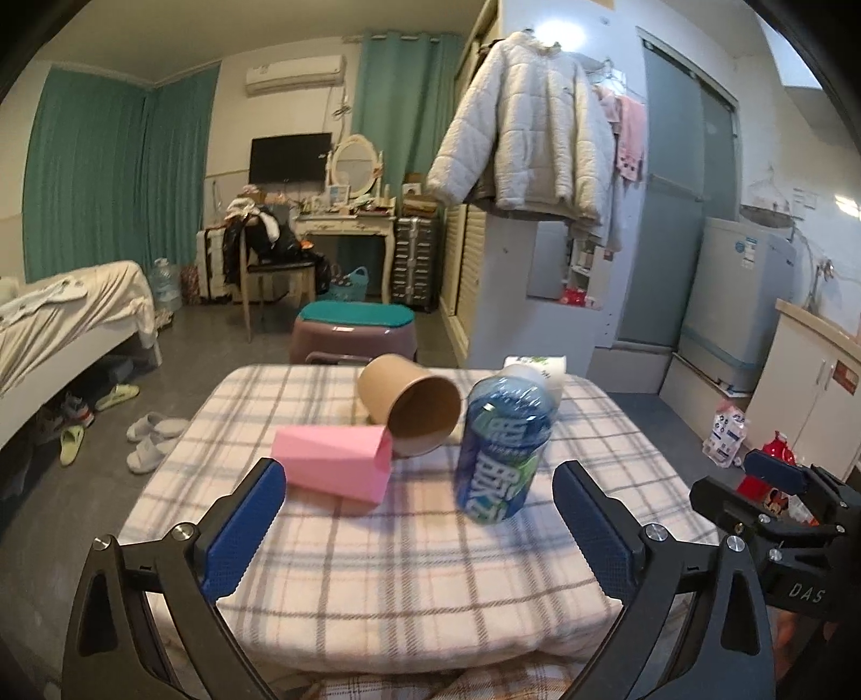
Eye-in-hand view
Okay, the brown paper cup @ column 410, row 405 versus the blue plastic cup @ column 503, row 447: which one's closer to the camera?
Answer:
the blue plastic cup
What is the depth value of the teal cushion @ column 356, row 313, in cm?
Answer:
88.1 centimeters
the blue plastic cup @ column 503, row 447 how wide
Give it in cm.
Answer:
6.4 centimeters
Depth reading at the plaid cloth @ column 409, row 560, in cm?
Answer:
22.0 centimeters
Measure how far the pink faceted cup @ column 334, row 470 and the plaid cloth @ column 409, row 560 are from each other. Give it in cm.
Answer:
9.2 centimeters
